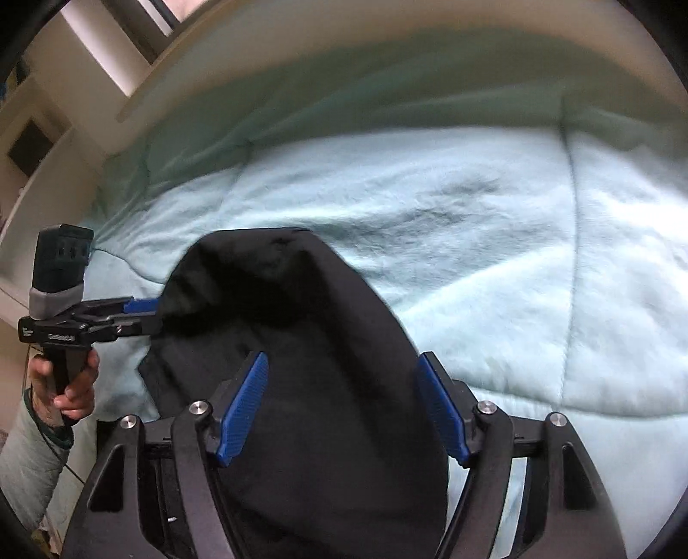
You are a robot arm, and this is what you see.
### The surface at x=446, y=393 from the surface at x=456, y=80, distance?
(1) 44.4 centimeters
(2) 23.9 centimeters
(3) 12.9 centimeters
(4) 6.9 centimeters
2

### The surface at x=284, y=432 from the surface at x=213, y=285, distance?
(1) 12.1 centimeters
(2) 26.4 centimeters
1

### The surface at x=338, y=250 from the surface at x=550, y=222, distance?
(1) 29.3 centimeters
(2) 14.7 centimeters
2

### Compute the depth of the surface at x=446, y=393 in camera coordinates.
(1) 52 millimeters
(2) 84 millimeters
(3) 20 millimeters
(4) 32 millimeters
2

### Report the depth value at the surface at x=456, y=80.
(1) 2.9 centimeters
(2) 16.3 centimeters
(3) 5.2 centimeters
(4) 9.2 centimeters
2

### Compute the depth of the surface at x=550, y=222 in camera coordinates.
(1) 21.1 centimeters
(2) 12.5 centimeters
2

